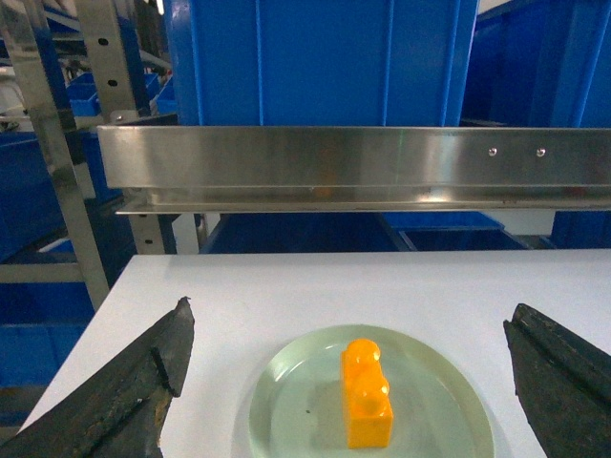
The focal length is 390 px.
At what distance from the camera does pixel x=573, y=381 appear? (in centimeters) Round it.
8 centimeters
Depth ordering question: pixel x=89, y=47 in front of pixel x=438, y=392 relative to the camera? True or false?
false
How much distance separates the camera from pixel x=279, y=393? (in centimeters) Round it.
32 centimeters
